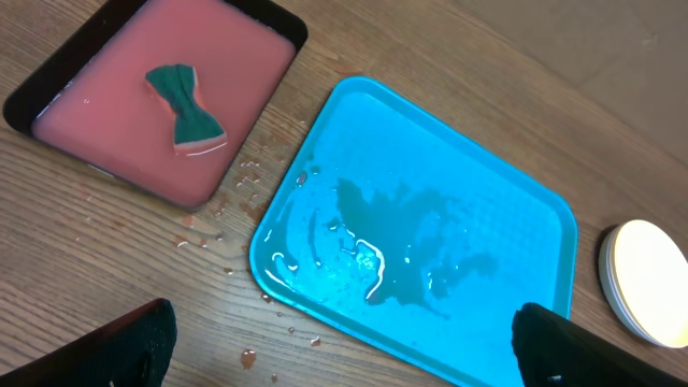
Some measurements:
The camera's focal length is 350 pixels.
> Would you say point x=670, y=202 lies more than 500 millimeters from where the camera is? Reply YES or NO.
YES.
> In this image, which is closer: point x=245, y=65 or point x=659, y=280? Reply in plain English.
It's point x=245, y=65.
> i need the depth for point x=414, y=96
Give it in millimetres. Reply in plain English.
504 millimeters.
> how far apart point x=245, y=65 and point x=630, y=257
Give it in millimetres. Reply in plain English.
About 628 millimeters.
